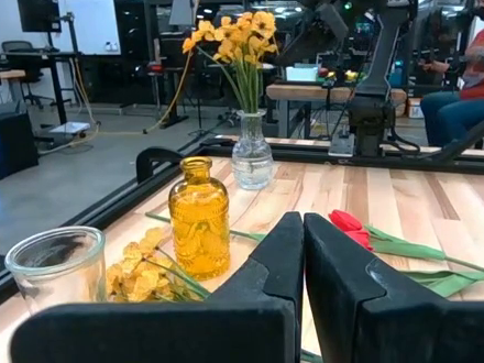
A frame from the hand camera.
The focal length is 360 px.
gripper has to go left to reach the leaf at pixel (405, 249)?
no

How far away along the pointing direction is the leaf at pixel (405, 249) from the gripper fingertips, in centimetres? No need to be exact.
28 centimetres

